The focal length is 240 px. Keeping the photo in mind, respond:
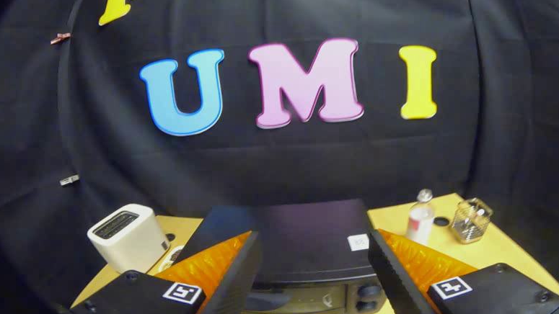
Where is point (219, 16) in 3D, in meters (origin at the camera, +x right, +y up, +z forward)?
(-0.226, 0.541, 0.655)

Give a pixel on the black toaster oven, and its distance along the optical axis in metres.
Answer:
(304, 260), 0.303 metres

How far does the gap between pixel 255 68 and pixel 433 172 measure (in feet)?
2.674

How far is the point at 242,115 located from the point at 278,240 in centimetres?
51.6

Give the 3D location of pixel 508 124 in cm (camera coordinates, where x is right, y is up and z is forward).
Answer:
(90.9, 13.0, 60.5)

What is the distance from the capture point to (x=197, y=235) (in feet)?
1.279

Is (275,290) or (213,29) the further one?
(213,29)

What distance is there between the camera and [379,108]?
2.431ft

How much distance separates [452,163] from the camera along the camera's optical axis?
803 mm

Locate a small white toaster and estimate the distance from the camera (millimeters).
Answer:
(126, 237), 448 millimeters

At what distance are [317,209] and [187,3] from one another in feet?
2.886

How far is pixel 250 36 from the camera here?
67.9cm

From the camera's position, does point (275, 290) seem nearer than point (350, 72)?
Yes

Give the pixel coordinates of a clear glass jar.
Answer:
[471,220]

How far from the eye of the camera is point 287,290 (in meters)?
0.267

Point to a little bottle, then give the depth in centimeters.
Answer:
[420,219], 43.6 centimeters

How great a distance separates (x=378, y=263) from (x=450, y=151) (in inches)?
36.62

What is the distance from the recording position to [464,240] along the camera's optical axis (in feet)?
1.373

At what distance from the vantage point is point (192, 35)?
67.5 cm

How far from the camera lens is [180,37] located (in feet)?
2.216

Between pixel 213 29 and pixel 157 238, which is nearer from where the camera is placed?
pixel 157 238
